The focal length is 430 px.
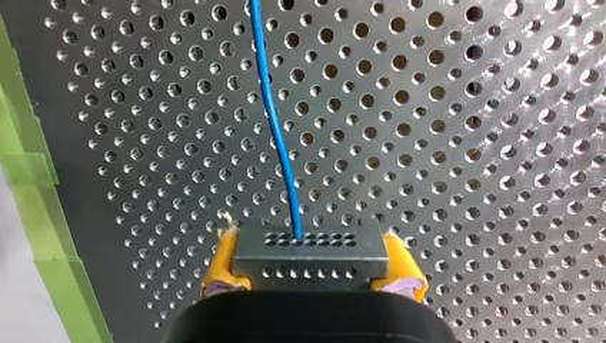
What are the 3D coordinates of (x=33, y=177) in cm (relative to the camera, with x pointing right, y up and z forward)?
(-20.1, 0.4, 32.0)

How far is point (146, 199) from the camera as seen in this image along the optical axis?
31.3cm

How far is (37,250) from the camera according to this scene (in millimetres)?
349

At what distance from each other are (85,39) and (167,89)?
0.191 ft

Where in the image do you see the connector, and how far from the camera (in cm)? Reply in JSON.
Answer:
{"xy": [310, 247], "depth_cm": 11.4}

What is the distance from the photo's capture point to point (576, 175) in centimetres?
26.4

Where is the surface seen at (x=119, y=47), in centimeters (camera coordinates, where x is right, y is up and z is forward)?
(-11.6, 8.5, 27.1)

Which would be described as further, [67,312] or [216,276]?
[67,312]

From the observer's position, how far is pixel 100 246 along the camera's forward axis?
1.107 ft

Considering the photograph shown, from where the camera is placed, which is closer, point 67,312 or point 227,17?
point 227,17

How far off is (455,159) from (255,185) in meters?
0.131

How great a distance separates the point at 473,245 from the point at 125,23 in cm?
26.3

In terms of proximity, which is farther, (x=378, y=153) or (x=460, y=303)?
(x=460, y=303)

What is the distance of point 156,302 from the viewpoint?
0.353m

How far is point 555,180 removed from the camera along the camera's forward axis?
0.262 m

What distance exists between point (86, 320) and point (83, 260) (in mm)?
65

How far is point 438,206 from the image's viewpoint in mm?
280

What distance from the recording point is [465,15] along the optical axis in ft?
0.762
